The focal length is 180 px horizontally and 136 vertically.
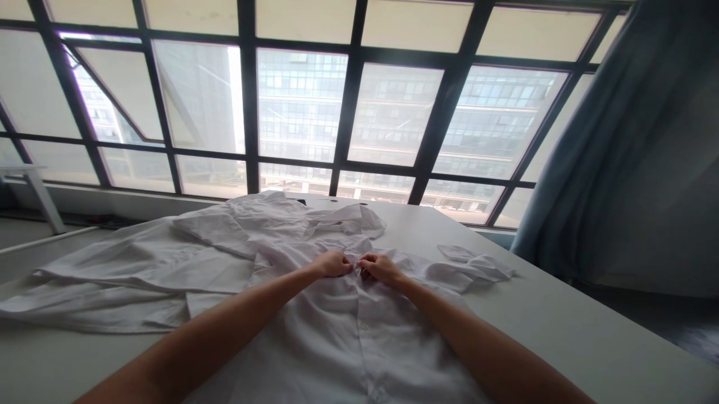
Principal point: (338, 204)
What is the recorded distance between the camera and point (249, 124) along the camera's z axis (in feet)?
5.286

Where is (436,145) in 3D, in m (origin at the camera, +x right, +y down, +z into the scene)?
(0.884, -0.704, 1.623)

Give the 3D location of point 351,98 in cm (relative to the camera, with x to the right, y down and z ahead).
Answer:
(10.3, -112.8, 144.0)

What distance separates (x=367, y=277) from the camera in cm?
40.7

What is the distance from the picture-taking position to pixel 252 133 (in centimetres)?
163.3

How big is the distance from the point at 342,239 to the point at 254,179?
5.317 ft

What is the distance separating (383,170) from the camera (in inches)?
64.03

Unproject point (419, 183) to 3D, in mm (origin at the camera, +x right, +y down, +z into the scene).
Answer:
(791, -265, 1736)

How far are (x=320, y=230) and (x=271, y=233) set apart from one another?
178 mm

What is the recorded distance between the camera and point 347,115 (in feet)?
4.844

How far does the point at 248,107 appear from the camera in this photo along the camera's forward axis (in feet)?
5.039

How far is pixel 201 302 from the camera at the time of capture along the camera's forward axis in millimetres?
297

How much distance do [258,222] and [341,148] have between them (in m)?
1.199

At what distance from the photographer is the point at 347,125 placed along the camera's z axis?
149.8 centimetres

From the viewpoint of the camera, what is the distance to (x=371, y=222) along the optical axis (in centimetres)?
73.9
